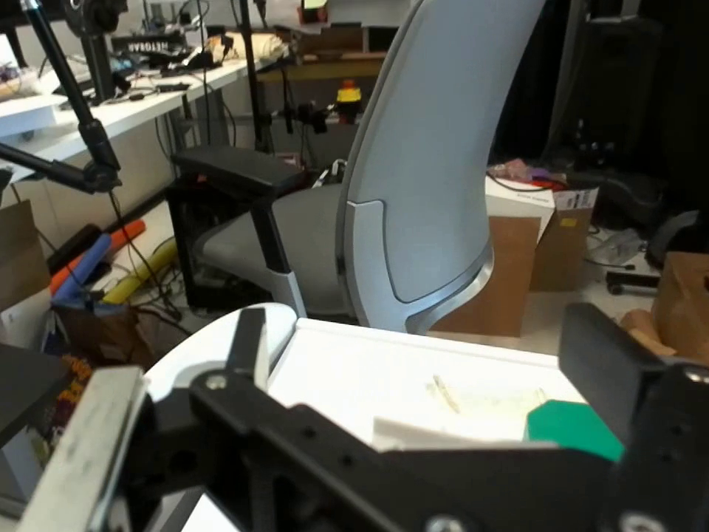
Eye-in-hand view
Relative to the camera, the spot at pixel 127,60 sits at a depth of 129 cm.
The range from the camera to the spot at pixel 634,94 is 192 cm.
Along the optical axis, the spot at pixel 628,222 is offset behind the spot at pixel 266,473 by 202 cm.
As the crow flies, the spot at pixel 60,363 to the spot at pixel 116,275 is 178 cm.
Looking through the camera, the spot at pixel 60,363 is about 51 cm away.
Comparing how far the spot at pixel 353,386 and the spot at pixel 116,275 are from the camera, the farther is the spot at pixel 116,275.
